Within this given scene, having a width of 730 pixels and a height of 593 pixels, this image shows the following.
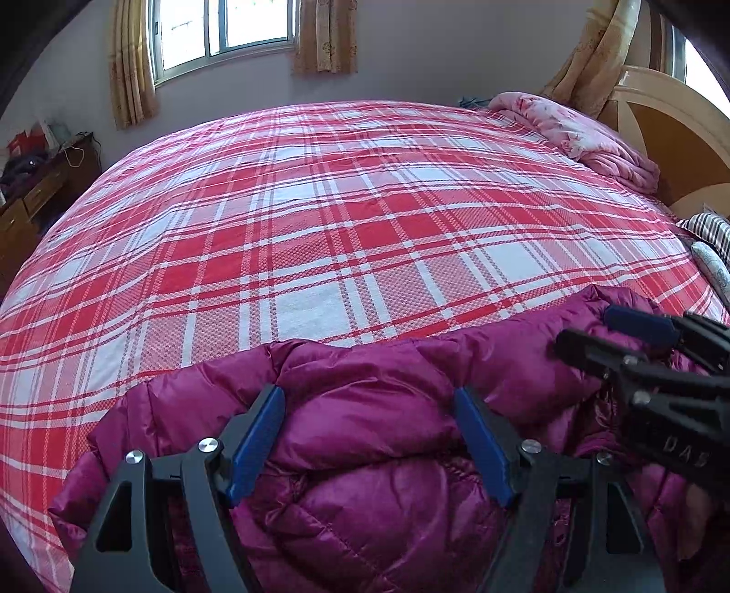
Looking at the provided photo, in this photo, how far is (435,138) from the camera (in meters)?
0.438

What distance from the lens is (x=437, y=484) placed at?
94mm

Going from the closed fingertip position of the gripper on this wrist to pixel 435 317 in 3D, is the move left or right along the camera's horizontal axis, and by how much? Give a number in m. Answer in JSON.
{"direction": "right", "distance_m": 0.040}

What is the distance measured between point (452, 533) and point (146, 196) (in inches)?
20.25

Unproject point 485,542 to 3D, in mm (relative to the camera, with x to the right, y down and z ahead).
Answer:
(47, 92, 77)

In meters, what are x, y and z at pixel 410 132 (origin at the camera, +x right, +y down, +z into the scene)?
(0.083, -0.345, 0.452)

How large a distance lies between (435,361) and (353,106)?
2.827 feet

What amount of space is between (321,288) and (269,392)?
0.283ft

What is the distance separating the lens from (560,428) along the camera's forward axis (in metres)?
0.106

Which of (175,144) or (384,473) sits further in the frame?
(175,144)

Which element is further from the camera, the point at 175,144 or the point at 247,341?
the point at 175,144

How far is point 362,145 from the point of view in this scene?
38.2cm

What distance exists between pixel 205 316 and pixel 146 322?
0.053 metres

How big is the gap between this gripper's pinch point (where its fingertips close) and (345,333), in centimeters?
3.5

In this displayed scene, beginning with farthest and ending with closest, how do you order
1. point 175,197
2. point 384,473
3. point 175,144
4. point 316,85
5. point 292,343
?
point 316,85 → point 175,144 → point 175,197 → point 292,343 → point 384,473

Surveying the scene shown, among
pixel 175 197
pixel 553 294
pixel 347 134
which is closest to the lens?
pixel 553 294

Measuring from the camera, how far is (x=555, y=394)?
0.354 ft

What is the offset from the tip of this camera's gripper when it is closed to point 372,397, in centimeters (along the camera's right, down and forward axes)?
(0.2, -0.1, -2.1)

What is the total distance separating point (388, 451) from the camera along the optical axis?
0.322 ft

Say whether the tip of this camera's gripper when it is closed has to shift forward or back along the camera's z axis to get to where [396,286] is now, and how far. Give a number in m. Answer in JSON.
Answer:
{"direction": "forward", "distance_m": 0.046}

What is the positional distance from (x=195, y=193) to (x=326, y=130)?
30.4 cm

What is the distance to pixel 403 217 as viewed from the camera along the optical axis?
0.234 metres

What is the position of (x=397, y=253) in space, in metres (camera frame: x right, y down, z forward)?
(0.021, -0.044, 0.199)

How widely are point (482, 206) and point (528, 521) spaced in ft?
0.919

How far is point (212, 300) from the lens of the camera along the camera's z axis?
167 millimetres

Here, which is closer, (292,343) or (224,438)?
(224,438)

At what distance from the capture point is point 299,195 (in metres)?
0.260
